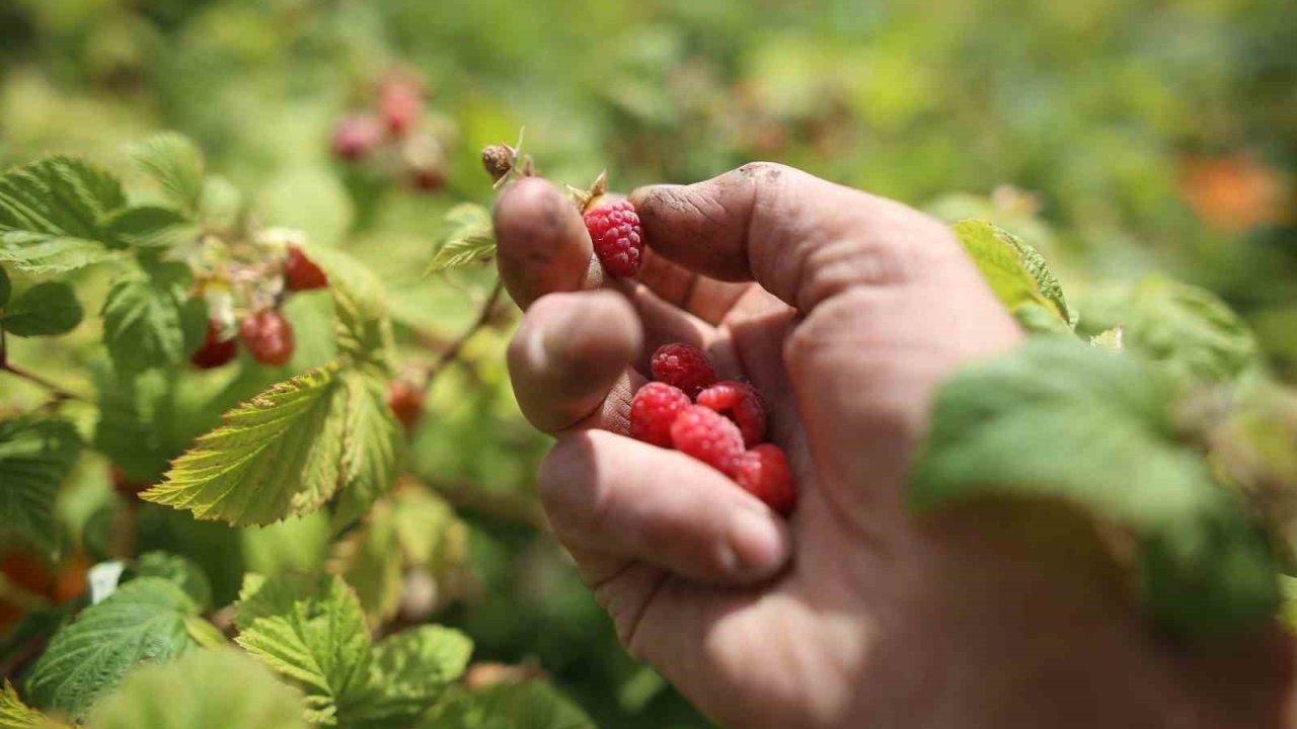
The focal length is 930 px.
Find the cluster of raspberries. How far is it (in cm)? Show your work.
Position in the image: (711, 423)
Opposite edges: (652, 366), (795, 497)
Span in pixels = sqrt((795 - 652)^2 + (497 - 366)^2) = 194 px
Actual span ≈ 4.4 cm
Distance from the camera = focal length * actual span / span in pixels = 930 * 4.4 / 194 = 21.1 cm
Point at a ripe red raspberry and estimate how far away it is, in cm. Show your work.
Position in the image: (616, 236)
Opposite edges: (606, 203), (626, 276)
Span in pixels = sqrt((626 - 606)^2 + (276 - 203)^2) = 76 px
Actual span ≈ 1.8 cm
Distance from the camera = focal length * actual span / span in pixels = 930 * 1.8 / 76 = 22.0 cm
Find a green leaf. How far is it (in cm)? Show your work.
Position in the image: (1101, 474)
Opposite edges: (950, 378), (1275, 590)
Span in pixels = sqrt((1275 - 950)^2 + (590 - 378)^2) = 388 px
Actual span ≈ 6.3 cm
Distance from the camera = focal length * actual span / span in pixels = 930 * 6.3 / 388 = 15.1 cm
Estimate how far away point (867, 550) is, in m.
0.186
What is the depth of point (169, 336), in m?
0.227
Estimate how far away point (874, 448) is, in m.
0.181
